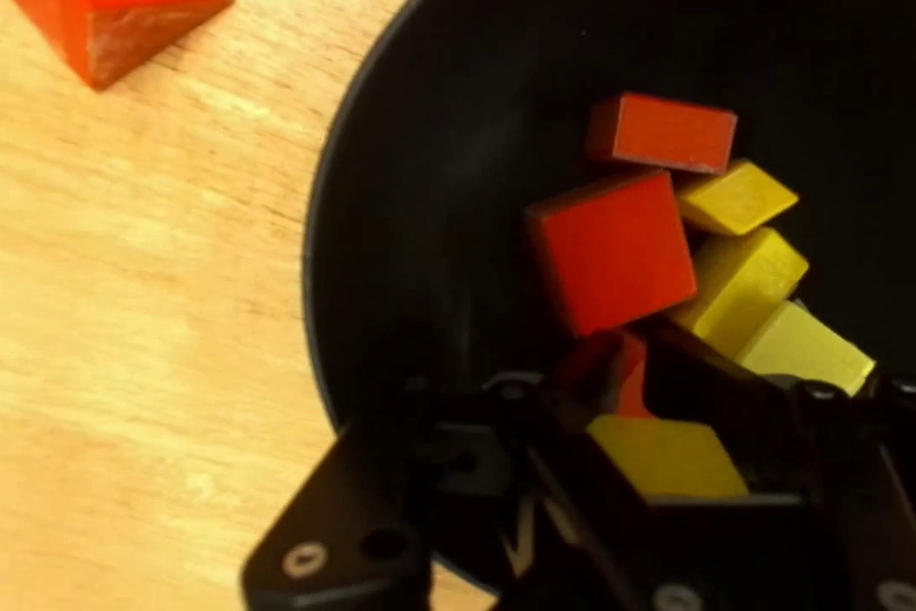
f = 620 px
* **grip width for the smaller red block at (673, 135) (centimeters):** 1.7
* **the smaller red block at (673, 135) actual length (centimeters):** 3.8
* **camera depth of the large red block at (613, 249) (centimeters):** 16.0
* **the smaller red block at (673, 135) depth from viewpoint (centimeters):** 15.9
